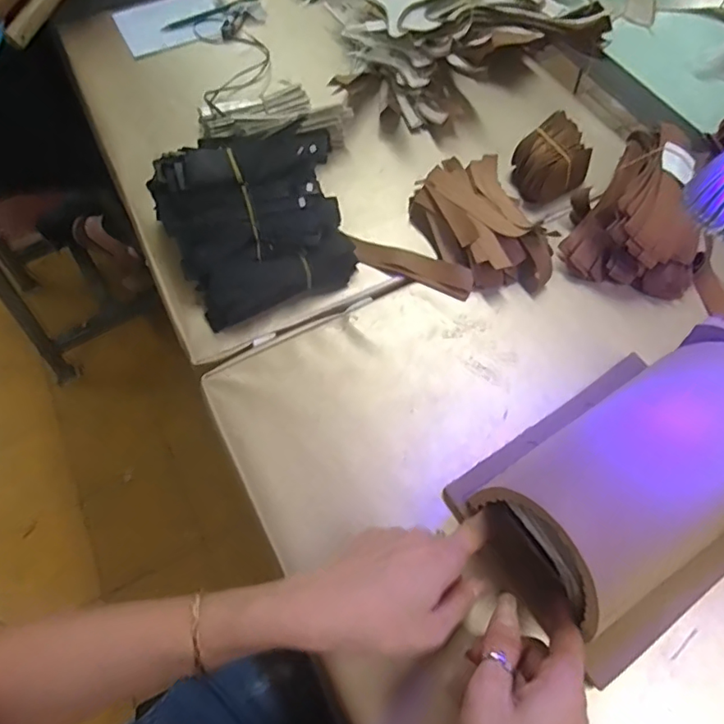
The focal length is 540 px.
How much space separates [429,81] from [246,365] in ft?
1.27

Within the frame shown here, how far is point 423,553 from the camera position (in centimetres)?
33.9

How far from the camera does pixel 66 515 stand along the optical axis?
1.09m

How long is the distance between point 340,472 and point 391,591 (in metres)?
0.12

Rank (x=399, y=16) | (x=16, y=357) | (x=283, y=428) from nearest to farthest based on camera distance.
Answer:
(x=283, y=428), (x=399, y=16), (x=16, y=357)

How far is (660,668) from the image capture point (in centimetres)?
36.0

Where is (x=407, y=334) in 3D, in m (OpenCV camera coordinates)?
(0.041, -0.025, 0.484)

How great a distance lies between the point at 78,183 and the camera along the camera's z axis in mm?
1023

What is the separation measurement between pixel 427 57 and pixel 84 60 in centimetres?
40.6

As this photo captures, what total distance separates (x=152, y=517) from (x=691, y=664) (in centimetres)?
98.0

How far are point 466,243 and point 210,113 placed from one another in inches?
12.42

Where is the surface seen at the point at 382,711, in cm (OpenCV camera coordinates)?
(1.3, 22.8, 35.5)

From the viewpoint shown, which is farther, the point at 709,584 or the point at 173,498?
the point at 173,498

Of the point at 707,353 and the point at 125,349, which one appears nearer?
the point at 707,353

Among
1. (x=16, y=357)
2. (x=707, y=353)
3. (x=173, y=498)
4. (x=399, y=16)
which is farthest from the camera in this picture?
(x=16, y=357)

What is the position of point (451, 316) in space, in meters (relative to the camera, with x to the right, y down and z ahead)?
(0.081, -0.041, 0.493)

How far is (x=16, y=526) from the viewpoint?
1074mm

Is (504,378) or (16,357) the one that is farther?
(16,357)

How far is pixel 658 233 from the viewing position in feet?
1.53

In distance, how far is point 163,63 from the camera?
65.7cm

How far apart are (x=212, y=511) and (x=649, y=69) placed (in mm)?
1025

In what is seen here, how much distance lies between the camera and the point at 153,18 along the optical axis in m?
0.69

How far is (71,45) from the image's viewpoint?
66.1 centimetres
